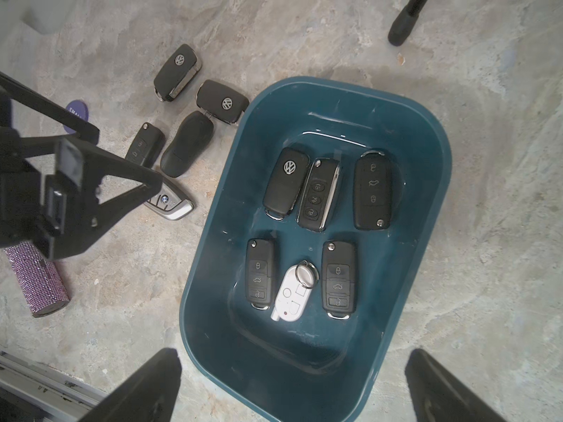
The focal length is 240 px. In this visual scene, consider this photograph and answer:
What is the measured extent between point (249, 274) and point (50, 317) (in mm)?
341

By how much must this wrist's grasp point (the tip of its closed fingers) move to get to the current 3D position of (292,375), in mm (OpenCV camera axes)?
(7, 92, 128)

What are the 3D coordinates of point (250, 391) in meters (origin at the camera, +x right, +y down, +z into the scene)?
(-0.026, 0.141, 0.192)

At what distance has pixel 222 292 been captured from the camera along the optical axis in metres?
0.251

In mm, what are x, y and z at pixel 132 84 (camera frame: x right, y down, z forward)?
(-212, -167, 354)

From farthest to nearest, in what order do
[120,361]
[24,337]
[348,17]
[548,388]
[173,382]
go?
[24,337], [120,361], [348,17], [548,388], [173,382]

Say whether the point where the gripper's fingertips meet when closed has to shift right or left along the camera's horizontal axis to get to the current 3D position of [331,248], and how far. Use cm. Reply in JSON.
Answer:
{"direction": "right", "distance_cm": 4.3}

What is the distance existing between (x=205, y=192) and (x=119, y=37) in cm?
27.2

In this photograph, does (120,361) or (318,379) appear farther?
(120,361)

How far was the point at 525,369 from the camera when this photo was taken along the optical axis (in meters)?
0.182

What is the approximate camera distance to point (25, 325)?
0.374 meters

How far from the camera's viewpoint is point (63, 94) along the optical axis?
399 mm

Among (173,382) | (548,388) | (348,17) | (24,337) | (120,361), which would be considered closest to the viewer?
(173,382)

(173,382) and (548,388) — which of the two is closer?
(173,382)

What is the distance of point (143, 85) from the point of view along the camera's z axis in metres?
0.348

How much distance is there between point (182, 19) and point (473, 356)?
0.488m

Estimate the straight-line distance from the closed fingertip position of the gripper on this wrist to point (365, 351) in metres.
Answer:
0.123

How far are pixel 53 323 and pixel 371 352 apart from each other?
449 mm

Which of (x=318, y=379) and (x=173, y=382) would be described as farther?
(x=318, y=379)

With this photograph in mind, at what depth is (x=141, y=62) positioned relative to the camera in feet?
1.157

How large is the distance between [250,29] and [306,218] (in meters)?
0.233

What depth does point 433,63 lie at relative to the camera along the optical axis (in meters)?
0.229

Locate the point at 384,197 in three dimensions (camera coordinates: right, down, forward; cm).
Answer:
(9.3, -1.1, 21.1)

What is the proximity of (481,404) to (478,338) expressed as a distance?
18.4cm

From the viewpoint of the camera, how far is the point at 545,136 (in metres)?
0.195

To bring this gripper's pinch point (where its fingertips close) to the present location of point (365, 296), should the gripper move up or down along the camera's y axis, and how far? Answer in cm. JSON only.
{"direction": "down", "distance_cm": 2.1}

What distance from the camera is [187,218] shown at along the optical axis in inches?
11.91
